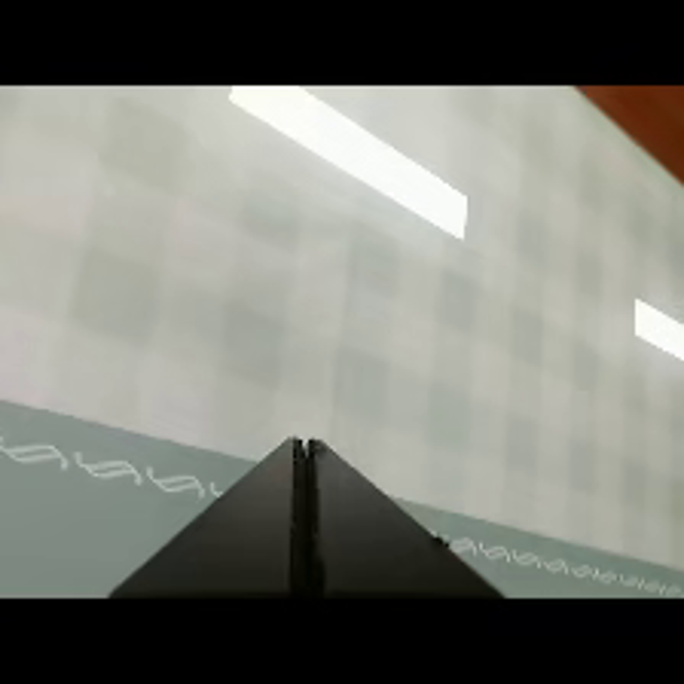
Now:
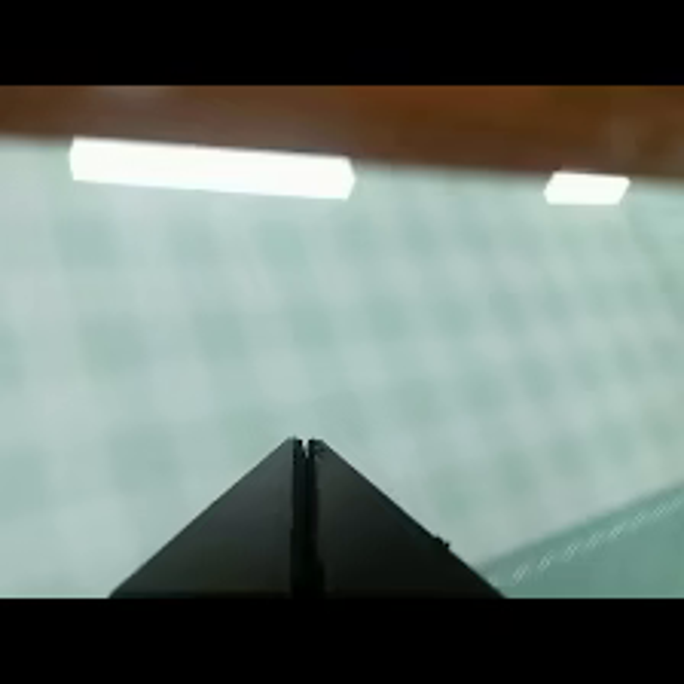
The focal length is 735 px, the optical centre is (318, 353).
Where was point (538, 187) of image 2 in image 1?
out of view
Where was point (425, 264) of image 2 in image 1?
[634, 230]
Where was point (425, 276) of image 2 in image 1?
[631, 240]
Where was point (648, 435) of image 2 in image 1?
out of view
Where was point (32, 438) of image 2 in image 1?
[307, 159]
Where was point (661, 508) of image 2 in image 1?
out of view
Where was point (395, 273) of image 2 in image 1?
[610, 221]
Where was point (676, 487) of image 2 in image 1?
out of view
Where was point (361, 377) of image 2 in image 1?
[559, 286]
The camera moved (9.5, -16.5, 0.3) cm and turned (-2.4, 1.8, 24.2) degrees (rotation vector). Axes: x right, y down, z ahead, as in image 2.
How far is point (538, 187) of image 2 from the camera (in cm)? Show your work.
In image 1: out of view, so can't triangulate
Depth ≈ 82.6 cm
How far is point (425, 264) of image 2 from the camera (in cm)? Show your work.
In image 1: (634, 230)
Lens distortion: small
With the camera's turn undone = (634, 230) rotated by (2.4, -1.8, -24.2) degrees = (527, 86)
Parallax in y = 86 − 264 = -178 px
Pixels from centre = 86 − 353 = -267 px
Depth = (focal length × move down − pixels from centre × move ahead) / parallax = (735 × (-16.5) − (-267) × 0.3) / (-178) = (-12127.5 − (-80.1)) / (-178) = -12047.4 / (-178) = 67.7 cm
